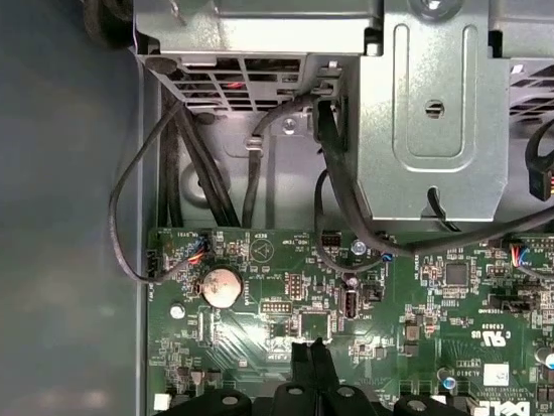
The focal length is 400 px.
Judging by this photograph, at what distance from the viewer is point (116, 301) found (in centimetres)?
17.5

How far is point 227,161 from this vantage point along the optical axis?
227mm

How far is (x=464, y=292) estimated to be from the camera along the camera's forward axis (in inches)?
8.21

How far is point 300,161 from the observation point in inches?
8.77

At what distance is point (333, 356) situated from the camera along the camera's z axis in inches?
8.24

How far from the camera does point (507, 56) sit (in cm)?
12.8

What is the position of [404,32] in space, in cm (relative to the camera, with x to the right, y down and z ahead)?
(4.0, -5.5, 12.5)

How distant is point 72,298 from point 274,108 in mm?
127

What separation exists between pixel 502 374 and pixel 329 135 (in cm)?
16.6

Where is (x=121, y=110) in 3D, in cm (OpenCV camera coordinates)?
(-6.9, -4.3, 17.6)

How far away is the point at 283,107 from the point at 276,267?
3.21 inches

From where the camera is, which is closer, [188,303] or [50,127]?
[50,127]

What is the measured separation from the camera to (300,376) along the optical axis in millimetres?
124

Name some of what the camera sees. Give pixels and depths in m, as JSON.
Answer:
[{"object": "metal drive cage", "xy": [439, 90], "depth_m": 0.125}]

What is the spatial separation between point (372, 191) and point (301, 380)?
6.2cm

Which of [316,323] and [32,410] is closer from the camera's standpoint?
[32,410]

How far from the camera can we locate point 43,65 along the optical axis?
0.116 metres
